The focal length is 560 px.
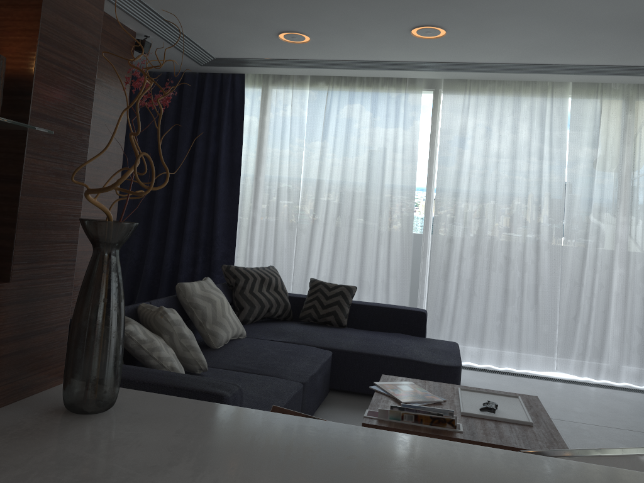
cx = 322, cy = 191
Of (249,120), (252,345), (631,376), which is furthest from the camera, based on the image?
(249,120)

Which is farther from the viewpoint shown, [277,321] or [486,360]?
[486,360]

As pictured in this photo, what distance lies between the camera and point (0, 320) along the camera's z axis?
0.96 metres

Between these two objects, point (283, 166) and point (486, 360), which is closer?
point (486, 360)

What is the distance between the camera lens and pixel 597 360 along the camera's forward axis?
4705mm

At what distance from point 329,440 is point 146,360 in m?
1.75

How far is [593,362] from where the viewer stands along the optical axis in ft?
15.5

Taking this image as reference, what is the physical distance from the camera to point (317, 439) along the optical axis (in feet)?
3.10

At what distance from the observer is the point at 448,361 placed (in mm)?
3675

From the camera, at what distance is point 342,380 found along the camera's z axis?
372 centimetres

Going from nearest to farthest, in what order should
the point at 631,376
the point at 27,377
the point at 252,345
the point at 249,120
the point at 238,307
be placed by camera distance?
1. the point at 27,377
2. the point at 252,345
3. the point at 238,307
4. the point at 631,376
5. the point at 249,120

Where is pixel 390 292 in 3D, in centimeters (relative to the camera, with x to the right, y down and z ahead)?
(64, 93, 514)

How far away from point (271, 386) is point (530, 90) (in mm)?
3616

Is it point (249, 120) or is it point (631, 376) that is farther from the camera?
point (249, 120)

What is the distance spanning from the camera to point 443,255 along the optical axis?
16.6 ft

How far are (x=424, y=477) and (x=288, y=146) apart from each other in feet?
15.5

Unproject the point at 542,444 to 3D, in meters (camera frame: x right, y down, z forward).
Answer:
(0.86, 0.99, 2.18)

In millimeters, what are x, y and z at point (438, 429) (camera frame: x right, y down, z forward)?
(470, 961, 2249)

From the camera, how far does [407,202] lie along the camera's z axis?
5.21 m

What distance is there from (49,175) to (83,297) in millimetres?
3204

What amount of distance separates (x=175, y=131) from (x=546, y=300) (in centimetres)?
390

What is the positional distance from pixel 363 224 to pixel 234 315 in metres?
1.90

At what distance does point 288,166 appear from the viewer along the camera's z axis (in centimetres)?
545
